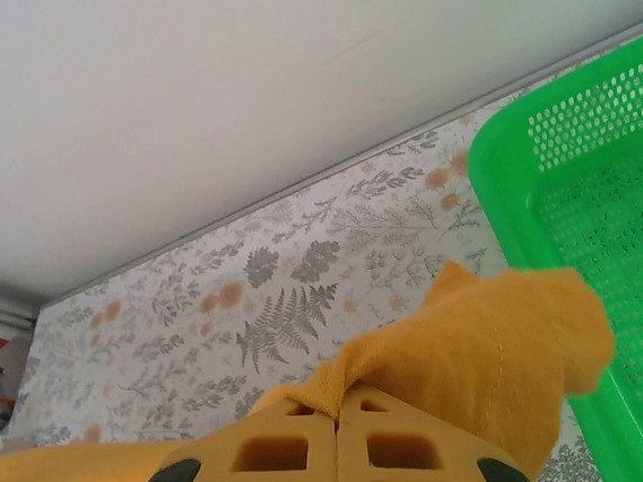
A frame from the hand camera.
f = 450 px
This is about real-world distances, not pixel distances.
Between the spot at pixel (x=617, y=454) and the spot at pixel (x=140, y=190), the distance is sixty-six centimetres.
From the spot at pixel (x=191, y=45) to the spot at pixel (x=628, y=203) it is forty-eight centimetres.
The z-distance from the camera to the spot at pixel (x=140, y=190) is sixty-nine centimetres.
